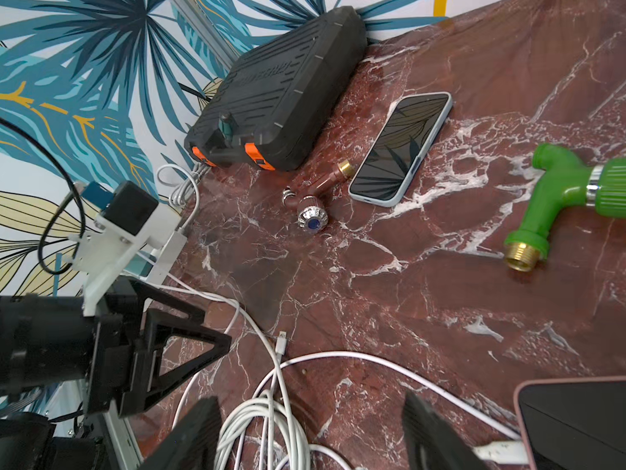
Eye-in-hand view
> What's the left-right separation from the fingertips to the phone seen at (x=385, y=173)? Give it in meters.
Probably 0.088 m to the right.
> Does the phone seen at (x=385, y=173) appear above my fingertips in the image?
Yes.
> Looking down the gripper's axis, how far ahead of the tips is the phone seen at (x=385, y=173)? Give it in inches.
About 11.1 in, forward only.
